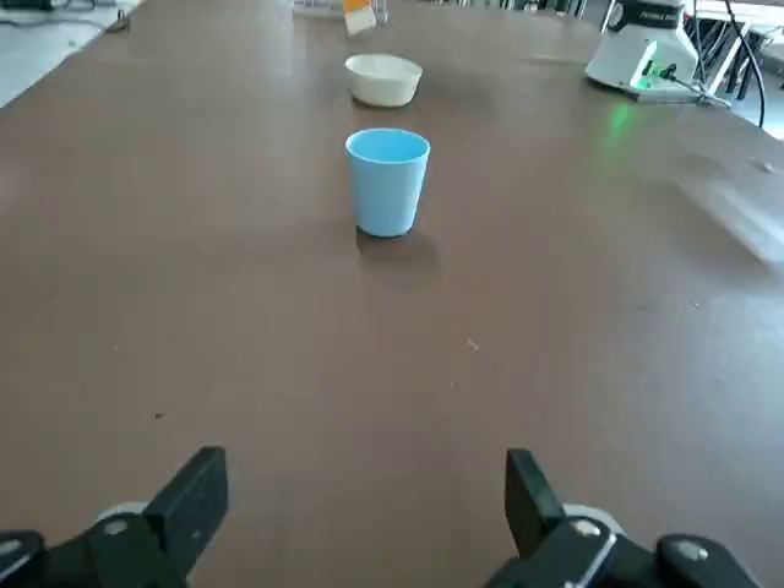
Depth of the light-blue cup from the viewer? Tell me briefly.
The depth is 0.41 m.

Before I do anything, I need to know how wide the light-blue cup is. Tell me briefly.
Around 0.06 m across.

From the image, estimate how long the light-blue cup really is. Tell me briefly.
Roughly 0.10 m.

